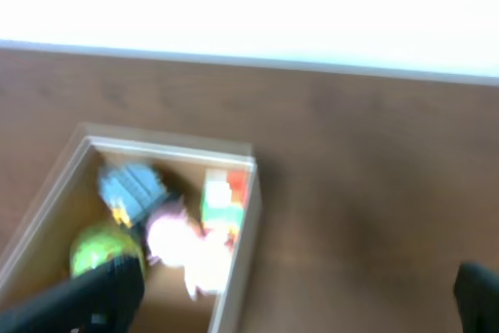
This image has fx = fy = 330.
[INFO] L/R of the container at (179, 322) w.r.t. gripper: Left.
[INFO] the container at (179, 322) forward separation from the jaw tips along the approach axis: 17.1 cm.
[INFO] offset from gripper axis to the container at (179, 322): 12.2 cm left and 22.2 cm down.
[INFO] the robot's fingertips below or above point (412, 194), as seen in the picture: Below.
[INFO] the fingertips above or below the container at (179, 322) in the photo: Above.
